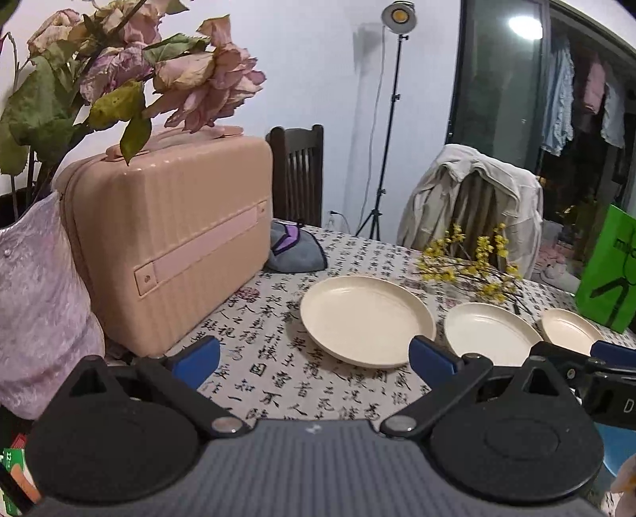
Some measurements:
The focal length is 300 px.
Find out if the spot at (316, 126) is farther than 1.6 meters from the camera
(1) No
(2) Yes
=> 1
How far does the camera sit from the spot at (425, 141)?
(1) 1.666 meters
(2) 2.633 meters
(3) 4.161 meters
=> 1
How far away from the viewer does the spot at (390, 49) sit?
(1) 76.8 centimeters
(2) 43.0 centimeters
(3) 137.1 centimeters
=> 3
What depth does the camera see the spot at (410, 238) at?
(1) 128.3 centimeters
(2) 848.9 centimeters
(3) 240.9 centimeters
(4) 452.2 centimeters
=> 1
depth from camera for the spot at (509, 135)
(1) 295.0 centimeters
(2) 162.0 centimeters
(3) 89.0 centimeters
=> 2
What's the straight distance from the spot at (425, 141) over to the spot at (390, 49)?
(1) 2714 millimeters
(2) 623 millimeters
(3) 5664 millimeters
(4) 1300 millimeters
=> 2
